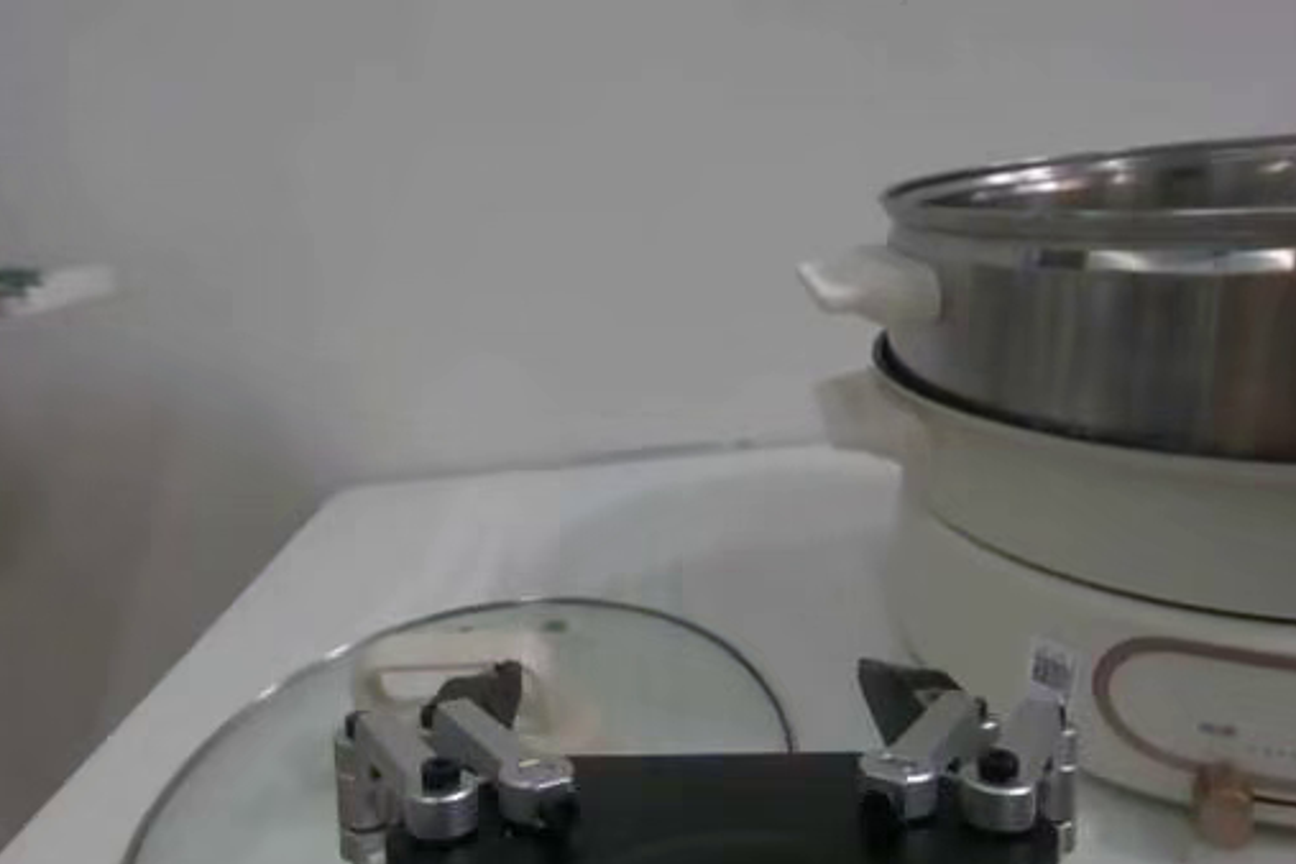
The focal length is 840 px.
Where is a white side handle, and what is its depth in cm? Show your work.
Pixel: (878, 285)
Edge pixels: (806, 286), (939, 286)
Size in pixels = 939 - 806 = 133 px
Real size ~ 5.1 cm
Depth = focal length * real size / size in pixels = 840 * 5.1 / 133 = 32.2 cm
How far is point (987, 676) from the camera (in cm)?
34.1
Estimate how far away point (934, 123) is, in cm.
61.3
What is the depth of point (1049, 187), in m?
0.44
